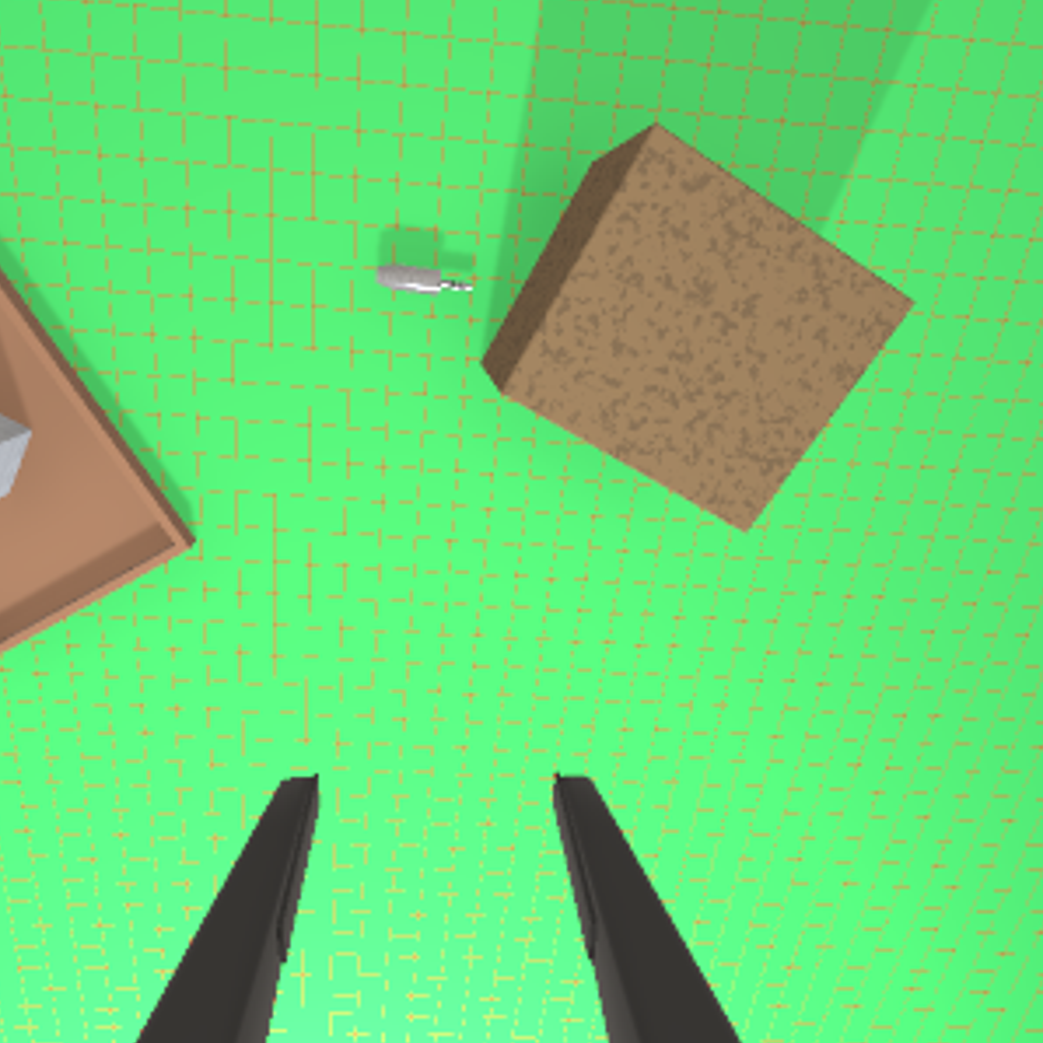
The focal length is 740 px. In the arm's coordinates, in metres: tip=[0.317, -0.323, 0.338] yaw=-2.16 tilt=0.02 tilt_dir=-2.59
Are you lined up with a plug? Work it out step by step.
Plug: at (414, 278)
Going straight down, the gripper lands at: (421, 407)
Gap right in the image ≈ -0.003 m
Gap up in the image ≈ 0.057 m
Image right, in the arm's axes = (cos(yaw), sin(yaw)) = (cos(-2.16), sin(-2.16)) = (-0.556, -0.831)
Image up, in the arm's axes = (-sin(yaw), cos(yaw)) = (0.831, -0.556)
Move = gap right × image right + gap up × image up = -0.003 × (-0.556, -0.831) + 0.057 × (0.831, -0.556) = (0.049, -0.029) m
Goal = tip + move = (0.317, -0.323) + (0.049, -0.029) = (0.366, -0.352) m
Distance to move = √(0.049² + (-0.029)²) = 0.057 m
Lined up (within 0.02 m)? 0.057 ≥ 0.02, so no
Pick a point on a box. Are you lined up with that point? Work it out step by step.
Box: at (691, 327)
Going straight down, the gripper lands at: (421, 407)
Gap right in the image ≈ 0.091 m
Gap up in the image ≈ 0.042 m
Image right, in the arm's axes = (cos(yaw), sin(yaw)) = (cos(-2.16), sin(-2.16)) = (-0.556, -0.831)
Image up, in the arm's axes = (-sin(yaw), cos(yaw)) = (0.831, -0.556)
Move = gap right × image right + gap up × image up = 0.091 × (-0.556, -0.831) + 0.042 × (0.831, -0.556) = (-0.016, -0.099) m
Goal = tip + move = (0.317, -0.323) + (-0.016, -0.099) = (0.301, -0.422) m
Distance to move = √((-0.016)² + (-0.099)²) = 0.100 m
Lined up (within 0.02 m)? 0.100 ≥ 0.02, so no
